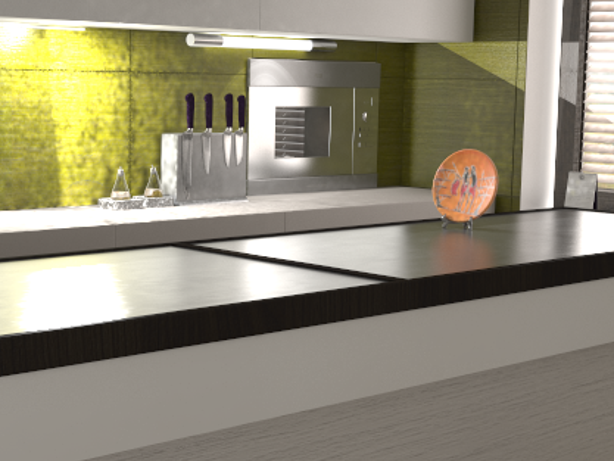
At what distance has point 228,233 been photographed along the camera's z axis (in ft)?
12.6

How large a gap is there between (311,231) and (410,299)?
2.51 ft

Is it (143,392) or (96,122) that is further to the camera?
(96,122)

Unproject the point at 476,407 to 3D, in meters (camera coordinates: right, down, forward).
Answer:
(0.37, 0.38, 2.84)

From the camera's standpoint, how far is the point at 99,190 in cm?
405

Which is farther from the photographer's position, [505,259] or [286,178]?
[286,178]

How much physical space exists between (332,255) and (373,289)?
1.38ft

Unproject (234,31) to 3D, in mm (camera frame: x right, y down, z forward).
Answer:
(-229, -629, 4137)

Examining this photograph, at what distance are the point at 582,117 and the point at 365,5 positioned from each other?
93cm

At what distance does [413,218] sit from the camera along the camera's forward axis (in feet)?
14.5

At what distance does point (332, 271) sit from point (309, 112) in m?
2.29

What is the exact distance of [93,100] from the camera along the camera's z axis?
400 centimetres

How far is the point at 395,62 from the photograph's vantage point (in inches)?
196

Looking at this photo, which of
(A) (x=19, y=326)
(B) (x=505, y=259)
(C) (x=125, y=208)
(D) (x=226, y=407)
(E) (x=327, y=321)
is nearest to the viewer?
(A) (x=19, y=326)

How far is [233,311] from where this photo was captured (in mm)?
2018

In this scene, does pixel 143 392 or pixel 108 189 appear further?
pixel 108 189

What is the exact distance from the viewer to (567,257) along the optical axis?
8.93 ft

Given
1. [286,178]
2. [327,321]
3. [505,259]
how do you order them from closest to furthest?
[327,321] → [505,259] → [286,178]

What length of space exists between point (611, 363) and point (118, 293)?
5.03ft

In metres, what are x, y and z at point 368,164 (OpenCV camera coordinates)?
(0.23, -0.25, 4.91)

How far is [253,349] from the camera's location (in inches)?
81.2

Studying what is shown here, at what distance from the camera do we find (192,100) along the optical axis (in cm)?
408

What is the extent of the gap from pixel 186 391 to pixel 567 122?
3.02m
